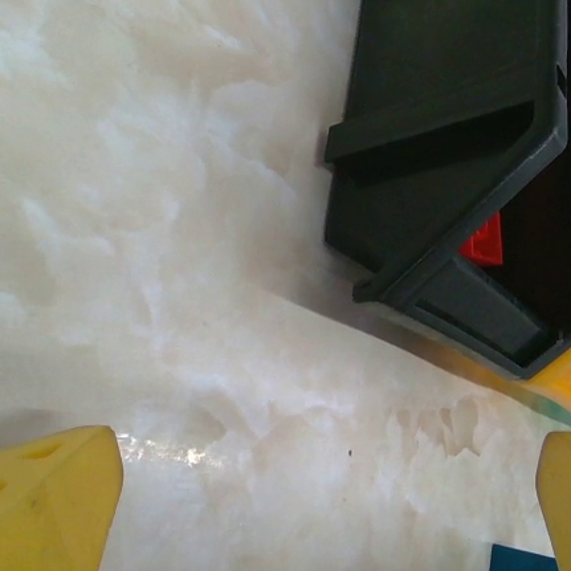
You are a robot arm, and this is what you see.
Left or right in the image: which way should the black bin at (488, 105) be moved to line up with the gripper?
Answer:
left
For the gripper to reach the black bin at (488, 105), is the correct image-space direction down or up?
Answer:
up
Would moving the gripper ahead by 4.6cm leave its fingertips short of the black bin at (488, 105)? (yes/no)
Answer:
Yes.
